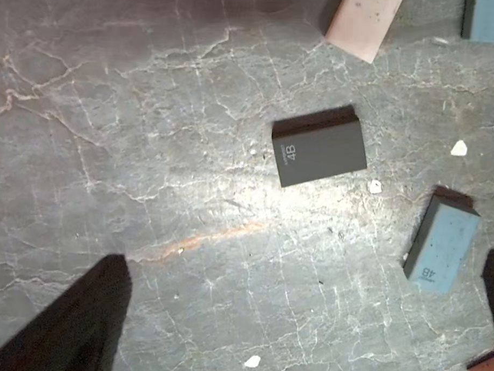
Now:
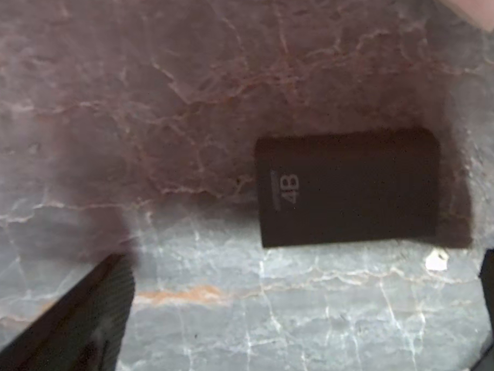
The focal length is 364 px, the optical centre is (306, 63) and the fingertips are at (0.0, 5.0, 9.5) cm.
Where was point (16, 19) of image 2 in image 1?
[151, 91]
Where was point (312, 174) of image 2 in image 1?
[301, 145]
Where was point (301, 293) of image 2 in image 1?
[305, 218]
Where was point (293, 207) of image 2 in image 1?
[294, 162]
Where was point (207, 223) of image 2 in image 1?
[250, 183]
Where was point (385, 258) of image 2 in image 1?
[347, 189]
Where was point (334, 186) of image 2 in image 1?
[312, 148]
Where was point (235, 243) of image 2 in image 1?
[267, 192]
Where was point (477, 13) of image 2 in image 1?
[364, 56]
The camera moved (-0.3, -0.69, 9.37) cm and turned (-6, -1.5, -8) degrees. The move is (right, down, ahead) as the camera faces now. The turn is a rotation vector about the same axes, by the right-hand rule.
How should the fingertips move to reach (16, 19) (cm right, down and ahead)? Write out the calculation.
Match in image 1: (151, 91)
Lens distortion: small
With the camera's turn undone = (151, 91) rotated by (6, 1.5, 8) degrees = (162, 32)
Disparity in x = 162 - 16 = 146 px
Pixels from centre = 162 - 306 = -144 px
Depth = (focal length * move right - pixels from centre * move ahead) / disparity = (364 * (-0.3) - (-144) * 9.37) / 146 = (-109.2 - (-1349.28)) / 146 = 1240.08 / 146 = 8.5 cm
Right of the camera = (x - centre x) * depth / focal length = (16 - 306) * 8.5 / 364 = -6.8 cm
Down from the camera = (y - centre y) * depth / focal length = (19 - 63) * 8.5 / 364 = -1.0 cm
From the fingertips = (right, down, depth) - fingertips = (-6.8, -1.0, 8.5) - (0.0, 5.0, 9.5) = (-6.8, -6.0, -1.0) cm
Would the fingertips close on that exact spot? no
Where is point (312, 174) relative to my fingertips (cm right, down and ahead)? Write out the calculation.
Match in image 1: (301, 145)
Lens distortion: small
With the camera's turn undone = (301, 145) rotated by (6, 1.5, 8) degrees = (302, 105)
Disparity in y = 105 - 174 = -69 px
Pixels from centre = 105 - 63 = 42 px
Depth = (focal length * move down - pixels from centre * move ahead) / disparity = (364 * (-0.69) - 42 * 9.37) / (-69) = (-251.16 - 393.54) / (-69) = -644.7 / (-69) = 9.3 cm
Right of the camera: about 0.2 cm
Down from the camera: about 2.7 cm
From the fingertips = (right, down, depth) - fingertips = (0.2, 2.7, 9.3) - (0.0, 5.0, 9.5) = (0.2, -2.3, -0.2) cm
Would the fingertips close on that exact spot? no
